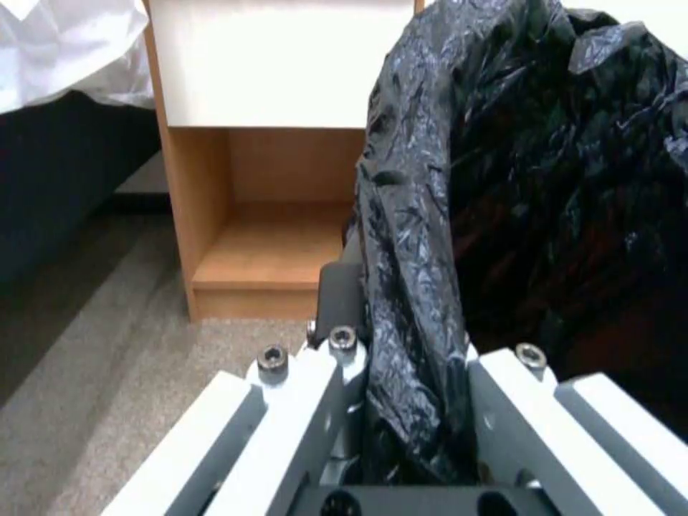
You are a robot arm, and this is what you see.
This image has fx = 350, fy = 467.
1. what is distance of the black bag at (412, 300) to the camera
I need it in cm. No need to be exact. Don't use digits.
Nine centimetres
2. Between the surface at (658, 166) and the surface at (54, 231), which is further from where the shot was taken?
The surface at (54, 231)
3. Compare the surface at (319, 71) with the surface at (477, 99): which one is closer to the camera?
The surface at (477, 99)
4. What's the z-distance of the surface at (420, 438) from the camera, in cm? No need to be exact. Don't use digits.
Eight centimetres
